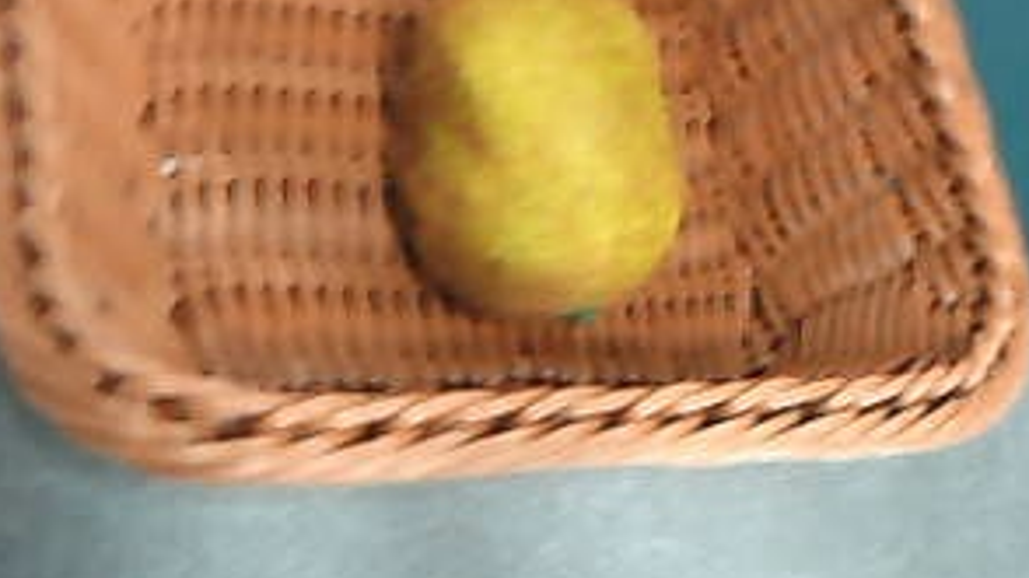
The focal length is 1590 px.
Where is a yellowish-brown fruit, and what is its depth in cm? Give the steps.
Pixel: (540, 173)
Edge pixels: (397, 141), (673, 141)
Apparent size = 673 - 397 = 276 px
Actual size: about 5.4 cm
Depth = focal length * actual size / apparent size = 1590 * 5.4 / 276 = 31.1 cm
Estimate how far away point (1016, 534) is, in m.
0.386
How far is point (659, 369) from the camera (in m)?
0.347
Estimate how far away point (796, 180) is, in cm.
36.0
